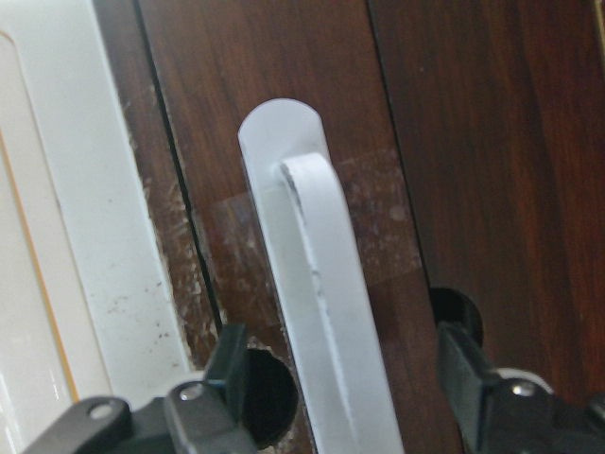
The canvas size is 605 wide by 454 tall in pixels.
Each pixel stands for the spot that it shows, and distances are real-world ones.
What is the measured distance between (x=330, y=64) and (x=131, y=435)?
0.430ft

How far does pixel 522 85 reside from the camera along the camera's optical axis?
0.579 ft

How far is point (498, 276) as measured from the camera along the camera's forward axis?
177 millimetres

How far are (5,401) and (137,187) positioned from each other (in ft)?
0.275

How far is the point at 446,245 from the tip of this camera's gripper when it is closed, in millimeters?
53

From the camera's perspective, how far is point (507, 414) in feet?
0.288

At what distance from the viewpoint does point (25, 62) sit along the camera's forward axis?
0.478ft

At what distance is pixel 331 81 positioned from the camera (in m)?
0.161

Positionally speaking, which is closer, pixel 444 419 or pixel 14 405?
pixel 14 405

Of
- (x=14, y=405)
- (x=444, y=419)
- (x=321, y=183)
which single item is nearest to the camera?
(x=321, y=183)

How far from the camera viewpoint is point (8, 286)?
0.147 m

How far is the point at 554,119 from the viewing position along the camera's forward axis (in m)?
0.179

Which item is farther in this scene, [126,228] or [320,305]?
[126,228]

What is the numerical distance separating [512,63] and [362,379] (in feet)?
0.444

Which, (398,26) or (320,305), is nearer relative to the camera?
(320,305)

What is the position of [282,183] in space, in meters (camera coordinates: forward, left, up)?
(0.150, 0.009, 0.014)

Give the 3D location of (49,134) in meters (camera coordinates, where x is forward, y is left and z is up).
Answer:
(0.147, 0.087, 0.030)

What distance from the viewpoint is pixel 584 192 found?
0.183 metres

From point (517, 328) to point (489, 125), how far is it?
0.083 m

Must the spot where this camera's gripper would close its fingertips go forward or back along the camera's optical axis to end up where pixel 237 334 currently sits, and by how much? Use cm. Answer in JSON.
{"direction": "back", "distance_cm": 2.3}

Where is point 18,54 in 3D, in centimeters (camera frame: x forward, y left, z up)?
(14.5, 9.6, 5.6)

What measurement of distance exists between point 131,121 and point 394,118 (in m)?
0.094

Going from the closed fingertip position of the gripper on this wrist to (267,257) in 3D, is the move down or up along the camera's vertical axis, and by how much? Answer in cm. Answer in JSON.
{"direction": "up", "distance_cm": 2.7}

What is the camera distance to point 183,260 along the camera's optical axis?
152 mm

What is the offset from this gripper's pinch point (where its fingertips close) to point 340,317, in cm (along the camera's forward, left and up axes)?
(-3.2, 0.3, 1.2)

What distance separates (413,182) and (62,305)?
0.133 metres

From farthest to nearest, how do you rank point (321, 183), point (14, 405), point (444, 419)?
1. point (444, 419)
2. point (14, 405)
3. point (321, 183)
